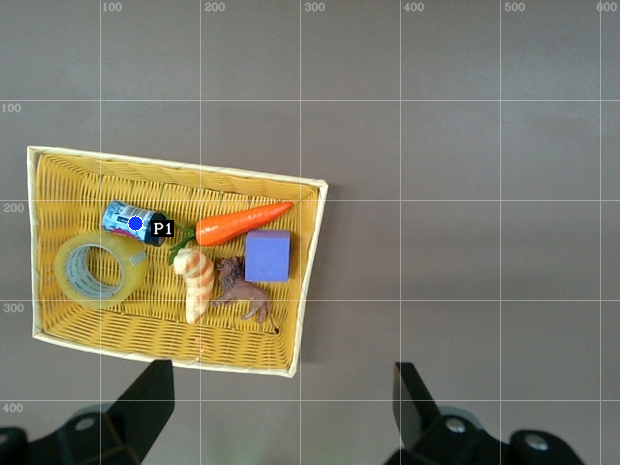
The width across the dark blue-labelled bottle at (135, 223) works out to 0.040 meters.
